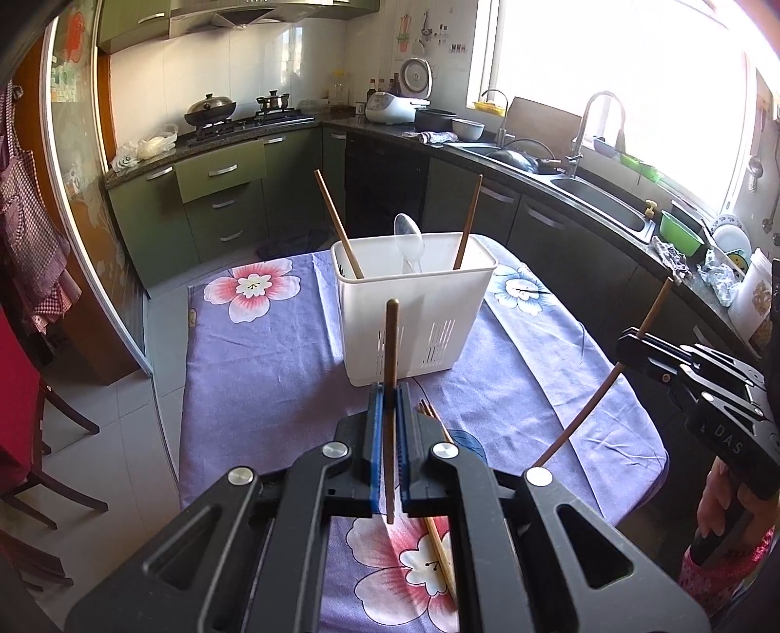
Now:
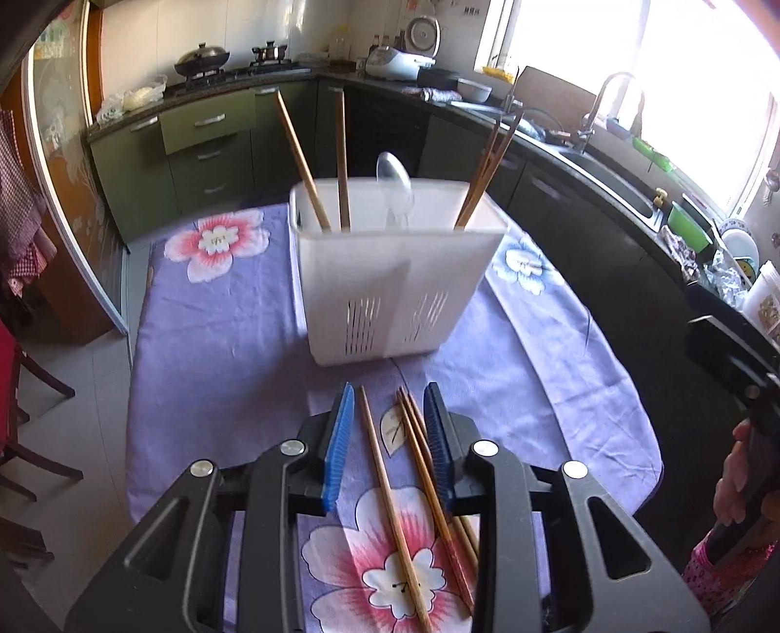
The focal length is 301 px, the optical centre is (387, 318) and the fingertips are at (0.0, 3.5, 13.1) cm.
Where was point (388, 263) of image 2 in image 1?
[408, 298]
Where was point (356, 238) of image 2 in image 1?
[384, 280]
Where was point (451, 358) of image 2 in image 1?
[463, 374]
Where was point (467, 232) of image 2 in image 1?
[465, 270]
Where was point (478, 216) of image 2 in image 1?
[472, 257]
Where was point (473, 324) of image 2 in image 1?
[479, 345]
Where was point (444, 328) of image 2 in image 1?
[454, 350]
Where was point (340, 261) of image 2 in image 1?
[374, 299]
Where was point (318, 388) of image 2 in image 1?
[355, 404]
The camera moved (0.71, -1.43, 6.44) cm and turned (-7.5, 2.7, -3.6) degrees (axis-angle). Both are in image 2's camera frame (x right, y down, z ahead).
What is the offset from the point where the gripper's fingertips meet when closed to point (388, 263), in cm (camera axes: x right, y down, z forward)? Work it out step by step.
In image 1: (408, 298)
Lens distortion: small
Without the rotation = (408, 298) rotated by (7.5, -2.7, 3.6) degrees = (396, 259)
Shift in x = 396 − 388 = 8 px, too small to triangulate
Depth by eye ≈ 18.5 cm
Right of the camera = (x − centre x) × depth ÷ focal length = (388 − 387) × 18.5 ÷ 301 = 0.1 cm
Down from the camera = (y − centre y) × depth ÷ focal length = (263 − 318) × 18.5 ÷ 301 = -3.4 cm
Offset = (right, down, depth) − fingertips = (0.1, -3.4, 18.5) − (0.0, 3.5, 13.1) = (0.1, -6.9, 5.4) cm
Between the fingers? no
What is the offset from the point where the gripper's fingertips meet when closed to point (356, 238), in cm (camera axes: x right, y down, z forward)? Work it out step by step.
In image 1: (384, 280)
Lens distortion: too large to triangulate
Depth by eye ≈ 16.2 cm
Right of the camera = (x − centre x) × depth ÷ focal length = (356 − 387) × 16.2 ÷ 301 = -1.7 cm
Down from the camera = (y − centre y) × depth ÷ focal length = (238 − 318) × 16.2 ÷ 301 = -4.3 cm
Offset = (right, down, depth) − fingertips = (-1.7, -4.3, 16.2) − (0.0, 3.5, 13.1) = (-1.7, -7.8, 3.1) cm
Between the fingers? no
